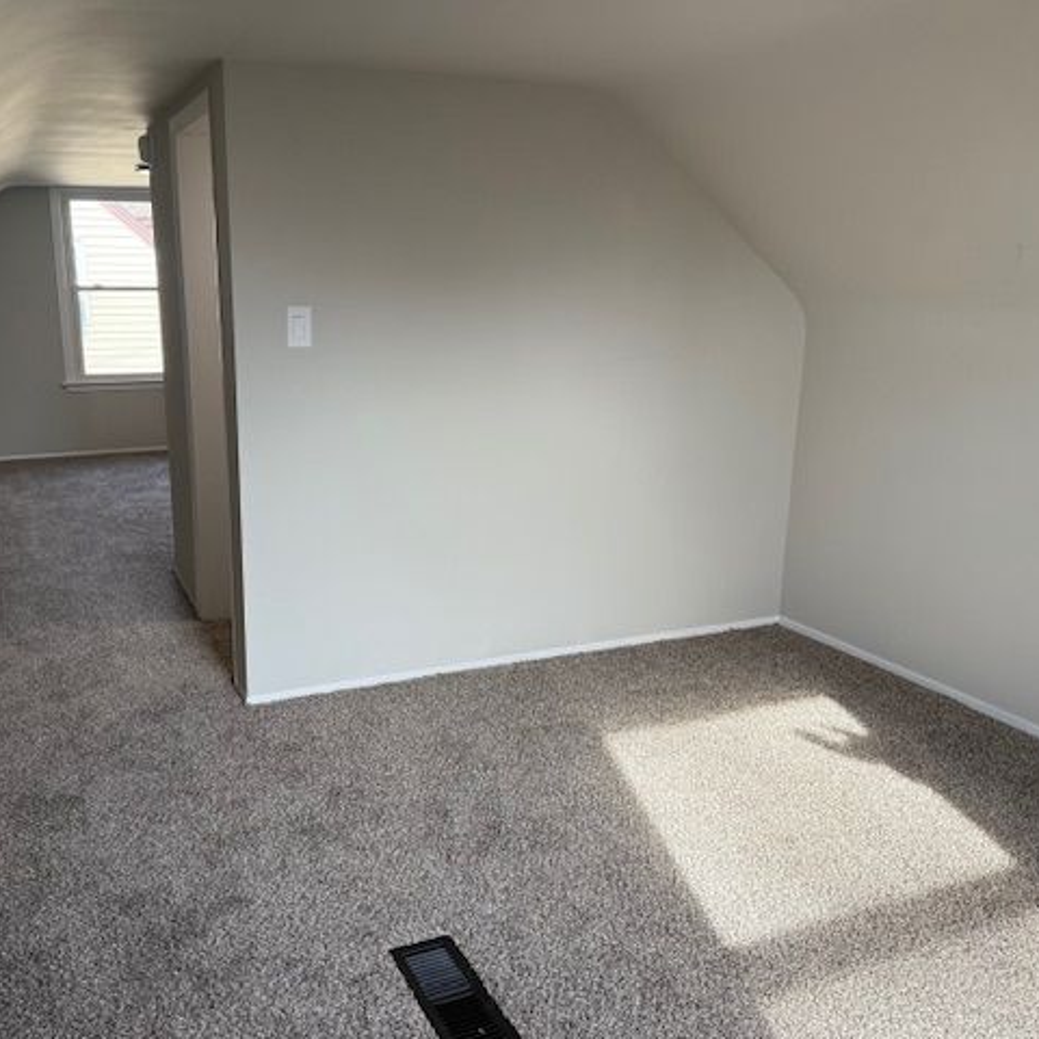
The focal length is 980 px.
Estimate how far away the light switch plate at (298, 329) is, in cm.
284.0
